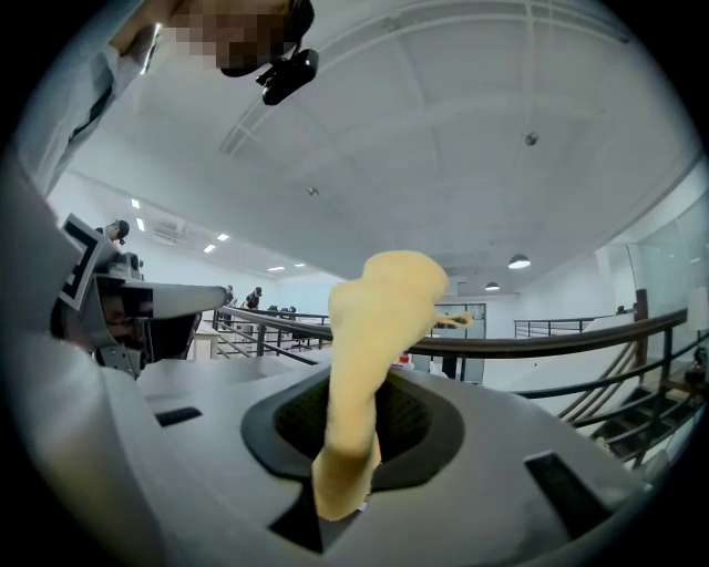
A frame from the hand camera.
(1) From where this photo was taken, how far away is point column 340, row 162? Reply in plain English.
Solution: Along the camera's viewing axis, point column 340, row 162 is 247.7 cm out.
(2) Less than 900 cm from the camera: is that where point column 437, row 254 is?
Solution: yes
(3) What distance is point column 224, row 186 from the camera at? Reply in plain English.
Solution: The distance between the lens and point column 224, row 186 is 205.0 cm.
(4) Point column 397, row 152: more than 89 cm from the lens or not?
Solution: yes
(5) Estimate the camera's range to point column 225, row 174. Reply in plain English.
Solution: In camera coordinates, point column 225, row 174 has a depth of 199.6 cm.
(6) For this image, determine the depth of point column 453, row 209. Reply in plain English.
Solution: Seen from the camera, point column 453, row 209 lies at a depth of 325.0 cm.
